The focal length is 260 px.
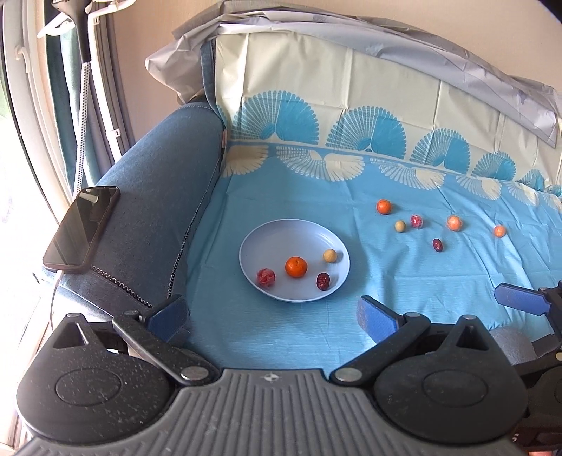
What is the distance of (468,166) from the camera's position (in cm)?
76.3

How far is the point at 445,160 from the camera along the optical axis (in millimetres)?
766

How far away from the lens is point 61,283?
0.769 feet

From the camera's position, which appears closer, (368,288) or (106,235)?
(106,235)

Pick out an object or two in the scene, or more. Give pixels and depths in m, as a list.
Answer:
- phone (83, 228): 0.287 m
- tan ball (330, 255): 0.470 m
- blue sofa armrest (158, 175): 0.426 m
- dark red date (322, 281): 0.431 m
- pale blue plate (267, 232): 0.519 m
- red wrapped fruit (416, 221): 0.559 m

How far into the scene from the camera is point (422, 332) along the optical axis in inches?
3.14

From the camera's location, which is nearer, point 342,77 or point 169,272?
point 169,272

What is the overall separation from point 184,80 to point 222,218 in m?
0.497

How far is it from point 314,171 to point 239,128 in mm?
257

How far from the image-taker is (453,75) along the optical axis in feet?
1.922

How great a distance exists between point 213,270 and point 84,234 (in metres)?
0.229

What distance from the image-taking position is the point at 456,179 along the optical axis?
74.0 cm

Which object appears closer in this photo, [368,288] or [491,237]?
[368,288]

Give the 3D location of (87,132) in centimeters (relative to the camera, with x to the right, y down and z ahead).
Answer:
(-62.7, -34.5, 66.9)

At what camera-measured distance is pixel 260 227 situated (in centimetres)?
51.7

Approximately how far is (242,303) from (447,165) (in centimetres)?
85.3

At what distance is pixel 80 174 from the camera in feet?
2.013

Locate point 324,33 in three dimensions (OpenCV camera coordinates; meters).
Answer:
(0.144, -0.567, 0.568)
